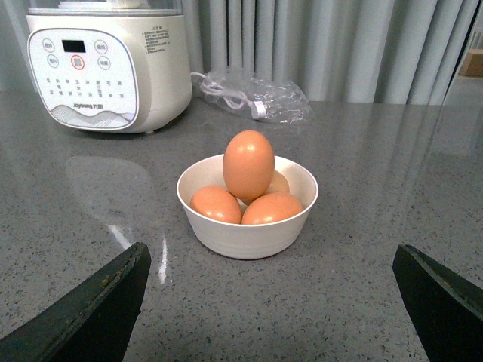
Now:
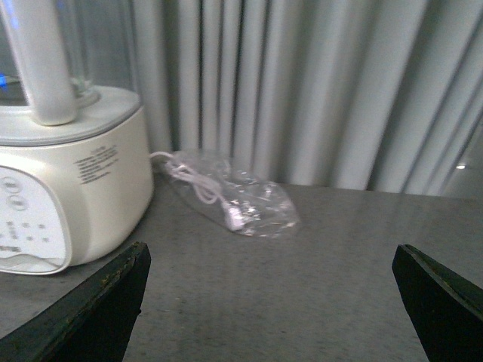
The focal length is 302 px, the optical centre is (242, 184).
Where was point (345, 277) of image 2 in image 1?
[350, 141]
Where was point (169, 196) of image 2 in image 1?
[204, 106]
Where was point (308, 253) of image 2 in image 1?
[320, 131]
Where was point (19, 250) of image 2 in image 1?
[102, 107]
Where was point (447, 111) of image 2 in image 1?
[443, 17]
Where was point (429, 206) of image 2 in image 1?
[431, 109]
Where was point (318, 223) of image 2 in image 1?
[330, 118]
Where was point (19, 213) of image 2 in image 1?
[104, 72]
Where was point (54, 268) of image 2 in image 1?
[126, 122]
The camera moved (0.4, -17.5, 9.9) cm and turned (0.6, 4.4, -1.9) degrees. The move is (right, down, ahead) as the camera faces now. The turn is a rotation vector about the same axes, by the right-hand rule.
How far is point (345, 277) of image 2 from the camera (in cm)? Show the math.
Same point in image 1: (350, 141)
Lens distortion: small
With the camera's turn undone = (350, 141) rotated by (-0.6, -4.4, 1.9) degrees = (326, 148)
Parallax in y = 148 - 277 = -129 px
Pixels from centre = 148 - 184 = -36 px
Depth = (focal length * move down - pixels from centre * move ahead) / parallax = (302 * (-17.5) - (-36) * 9.9) / (-129) = (-5285 - (-356.4)) / (-129) = -4928.6 / (-129) = 38.2 cm
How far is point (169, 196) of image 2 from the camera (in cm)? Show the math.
Same point in image 1: (204, 106)
Lens distortion: small
With the camera's turn undone = (204, 106) rotated by (-0.6, -4.4, 1.9) degrees = (183, 107)
Parallax in y = 107 - 196 = -89 px
Pixels from centre = 107 - 184 = -77 px
Depth = (focal length * move down - pixels from centre * move ahead) / parallax = (302 * (-17.5) - (-77) * 9.9) / (-89) = (-5285 - (-762.3)) / (-89) = -4522.7 / (-89) = 50.8 cm
